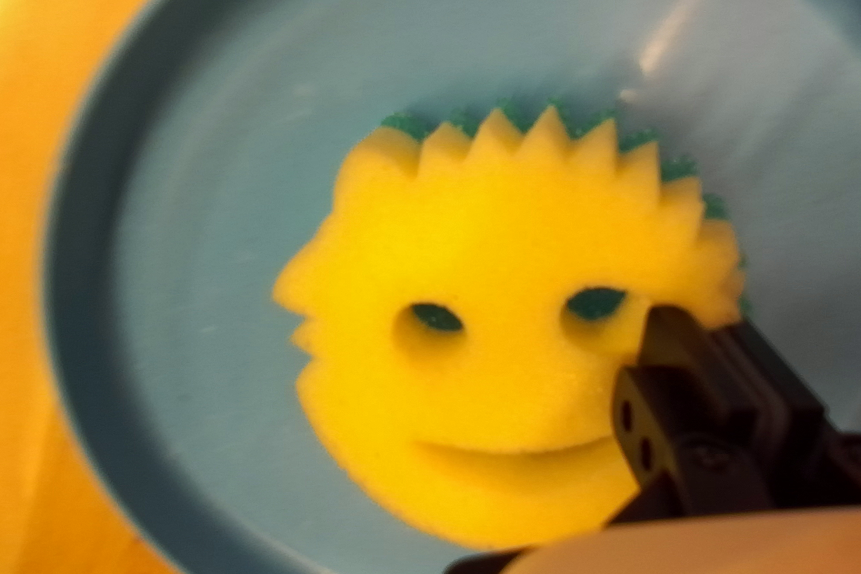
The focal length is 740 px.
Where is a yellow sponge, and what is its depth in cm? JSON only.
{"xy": [503, 245], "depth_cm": 14.6}
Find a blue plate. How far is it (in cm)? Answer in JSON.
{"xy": [834, 104], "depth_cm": 18.0}
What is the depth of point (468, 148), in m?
0.144
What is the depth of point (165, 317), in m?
0.209
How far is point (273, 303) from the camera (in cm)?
20.8
